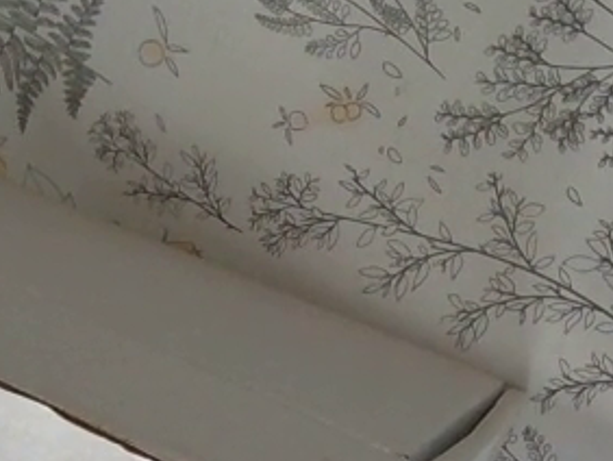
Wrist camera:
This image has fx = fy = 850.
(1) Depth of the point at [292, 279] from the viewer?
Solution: about 24.7 centimetres
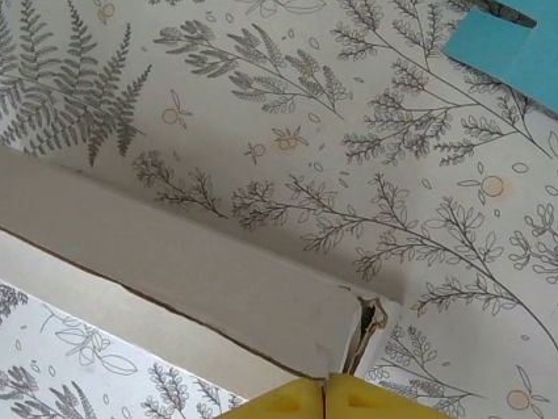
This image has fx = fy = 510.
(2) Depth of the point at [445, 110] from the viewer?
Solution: about 22.4 centimetres
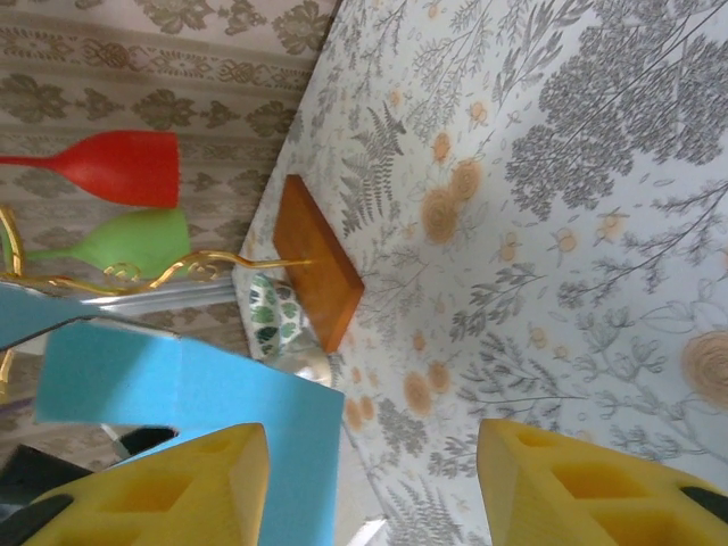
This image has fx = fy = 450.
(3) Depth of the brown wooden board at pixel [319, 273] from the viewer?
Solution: about 54.4 centimetres
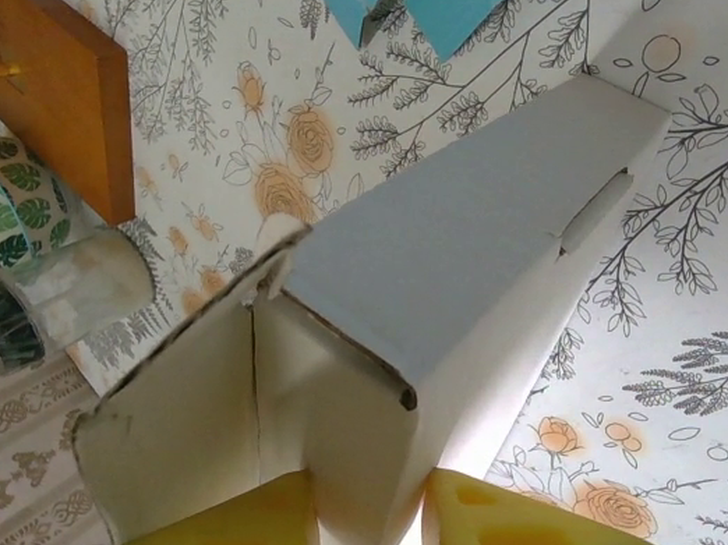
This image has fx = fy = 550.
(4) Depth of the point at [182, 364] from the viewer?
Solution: about 7.0 centimetres
